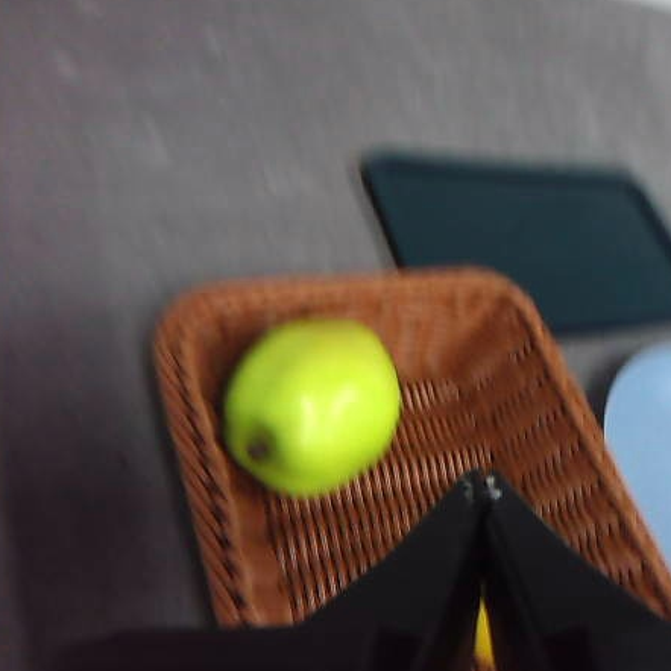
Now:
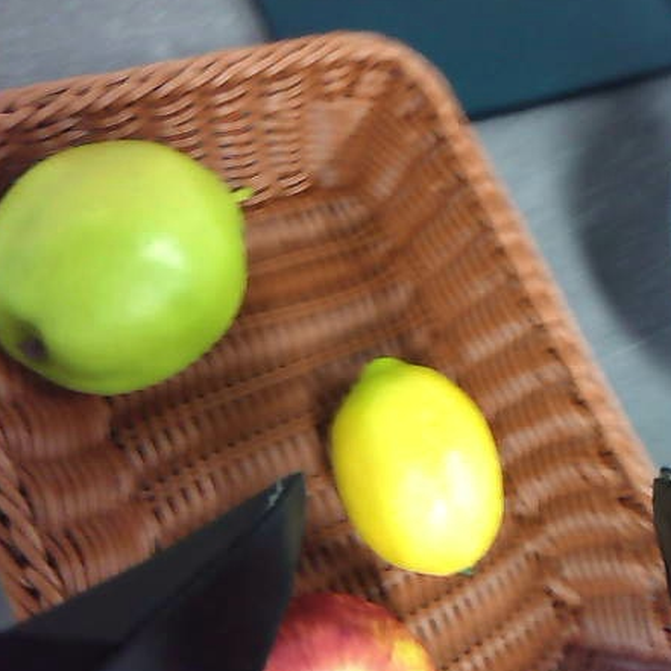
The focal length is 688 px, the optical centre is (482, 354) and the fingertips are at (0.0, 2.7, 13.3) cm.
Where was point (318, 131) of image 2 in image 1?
[439, 334]
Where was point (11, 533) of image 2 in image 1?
[234, 581]
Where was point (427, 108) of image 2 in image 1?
[522, 322]
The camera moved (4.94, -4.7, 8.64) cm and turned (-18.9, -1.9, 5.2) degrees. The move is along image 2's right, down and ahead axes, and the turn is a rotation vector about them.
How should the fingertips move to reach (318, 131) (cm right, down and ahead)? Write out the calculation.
In image 1: (439, 334)
Lens distortion: small
Without the rotation = (439, 334) rotated by (18.9, 1.9, -5.2) degrees = (447, 100)
Shift in x = 447 − 318 = 129 px
Pixels from centre = 447 − 482 = -35 px
Depth = (focal length × move right − pixels from centre × move ahead) / shift = (688 × 4.94 − (-35) × 8.64) / 129 = (3398.72 − (-302.4)) / 129 = 3701.12 / 129 = 28.7 cm
Right of the camera = (x − centre x) × depth / focal length = (318 − 482) × 28.7 / 688 = -6.8 cm
Down from the camera = (y − centre y) × depth / focal length = (131 − 354) × 28.7 / 688 = -9.3 cm
Offset = (right, down, depth) − fingertips = (-6.8, -9.3, 28.7) − (0.0, 2.7, 13.3) = (-6.8, -12.0, 15.4) cm
Between the fingers? no
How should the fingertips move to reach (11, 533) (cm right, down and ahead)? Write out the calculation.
In image 1: (234, 581)
Lens distortion: small
Without the rotation = (234, 581) rotated by (18.9, 1.9, -5.2) degrees = (282, 364)
Shift in x = 282 − 11 = 271 px
Pixels from centre = 282 − 482 = -200 px
Depth = (focal length × move right − pixels from centre × move ahead) / shift = (688 × 4.94 − (-200) × 8.64) / 271 = (3398.72 − (-1728)) / 271 = 5126.72 / 271 = 18.9 cm
Right of the camera = (x − centre x) × depth / focal length = (11 − 482) × 18.9 / 688 = -12.9 cm
Down from the camera = (y − centre y) × depth / focal length = (533 − 354) × 18.9 / 688 = 4.9 cm
Offset = (right, down, depth) − fingertips = (-12.9, 4.9, 18.9) − (0.0, 2.7, 13.3) = (-12.9, 2.2, 5.6) cm
Between the fingers? no
